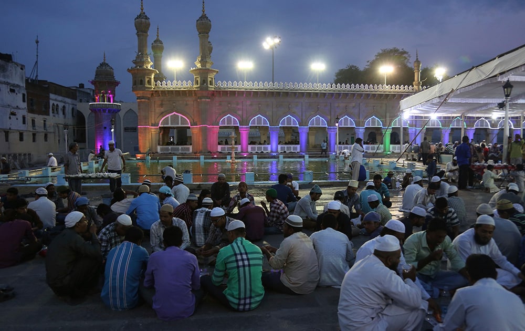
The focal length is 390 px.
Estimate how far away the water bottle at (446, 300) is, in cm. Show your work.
Edges: (451, 289), (441, 315)
True span ≈ 28.8 cm
Apparent span = √((451 − 441)² + (315 − 289)²) = 28 px
Depth = focal length × true span / apparent span = 390 × 28.8 / 28 = 401.1 cm
